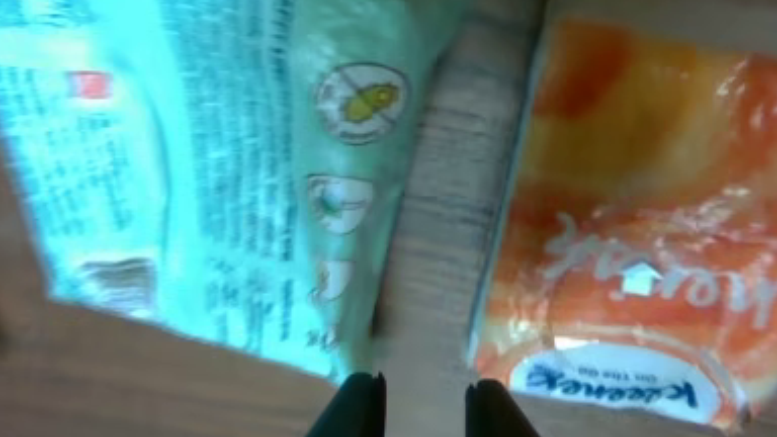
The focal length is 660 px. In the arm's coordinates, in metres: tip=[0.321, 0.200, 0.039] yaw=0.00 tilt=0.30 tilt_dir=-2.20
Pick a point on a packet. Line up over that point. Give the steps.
Packet: pixel (735, 160)
Spot straight below the gripper: (473, 205)
Offset right in the picture: about 0.035 m
Offset up in the picture: about 0.037 m
Picture right, in the arm's axes = (cos(yaw), sin(yaw)) = (cos(0.00), sin(0.00)) = (1.000, 0.000)
Picture up, in the arm's axes = (-sin(yaw), cos(yaw)) = (0.000, 1.000)
Move = offset right * picture right + offset up * picture up = 0.035 * (1.000, 0.000) + 0.037 * (0.000, 1.000) = (0.035, 0.037) m
Goal = tip + move = (0.321, 0.200) + (0.035, 0.037) = (0.356, 0.237) m
Length of the move = sqrt(0.035^2 + 0.037^2) = 0.051 m
Lined up before the move (within 0.02 m)? 0.051 >= 0.02, so no
